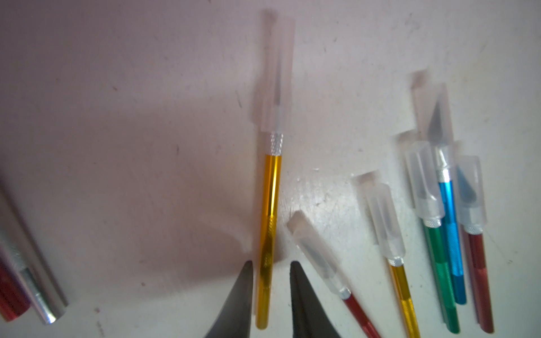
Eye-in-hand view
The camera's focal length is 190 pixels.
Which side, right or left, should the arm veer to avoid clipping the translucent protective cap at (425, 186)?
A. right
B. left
B. left
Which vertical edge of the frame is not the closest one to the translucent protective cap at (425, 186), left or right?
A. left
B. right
A. left
